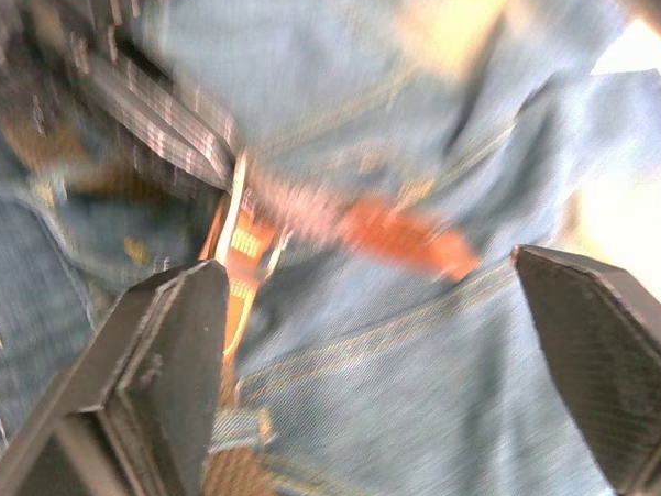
In terms of distance from the camera, does point x=619, y=141 exceed point x=40, y=309? -> Yep
For this image, is the camera closer to point x=528, y=189 or not, when compared with point x=20, y=237? -> Nope
Between point x=598, y=244 and point x=481, y=420, which is nearer the lens? -> Looking at point x=481, y=420 and point x=598, y=244, the camera sits closer to point x=481, y=420.
Measure point x=619, y=141 to point x=598, y=244, straight line. (in mm) -> In the real scene, point x=619, y=141 and point x=598, y=244 are separated by 102 mm, point to point.
Find the depth of point x=329, y=172. (in mm) -> Point x=329, y=172 appears at a camera distance of 249 mm.
